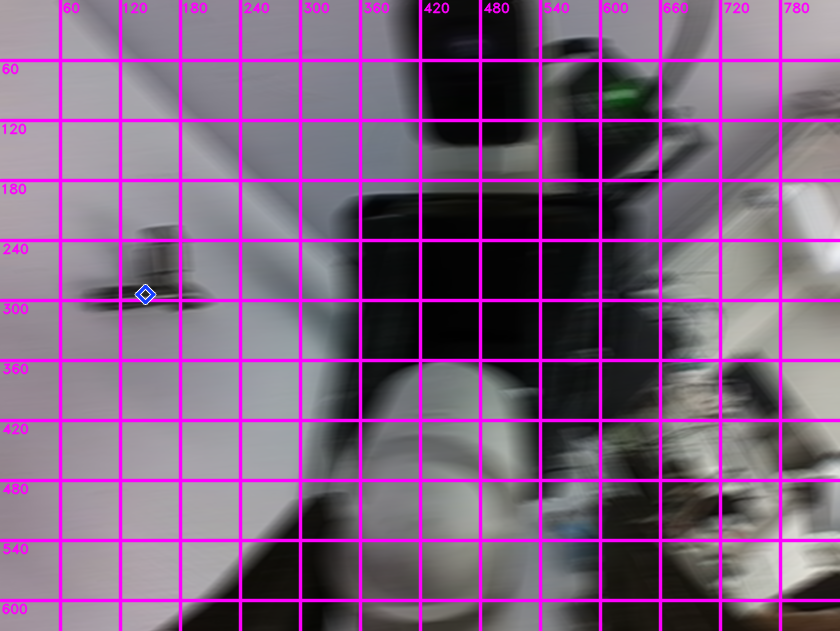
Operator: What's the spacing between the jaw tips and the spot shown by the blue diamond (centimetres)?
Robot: about 39.2 cm
